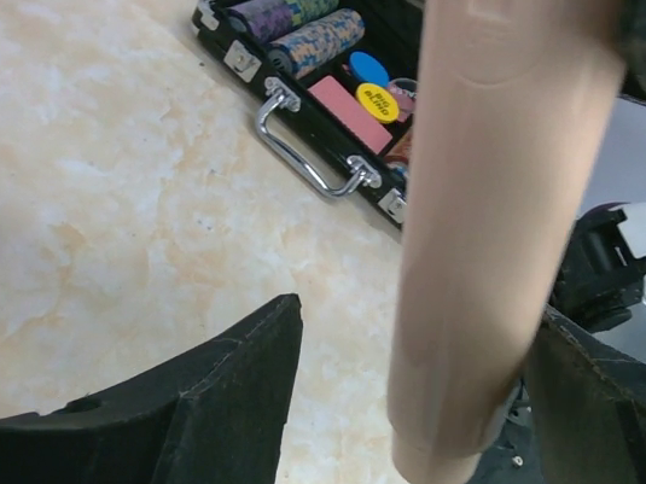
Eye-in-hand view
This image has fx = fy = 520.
From the viewpoint of this photo, the surface at (644, 372) is 8.4 cm away.
Comparing how far the surface at (601, 418) and the surface at (75, 281) are from the camera, the nearer is the surface at (601, 418).
Judging by eye, the surface at (108, 333) is 31.1 cm from the camera.
In this image, the depth of the surface at (487, 395) is roughly 10.7 cm.
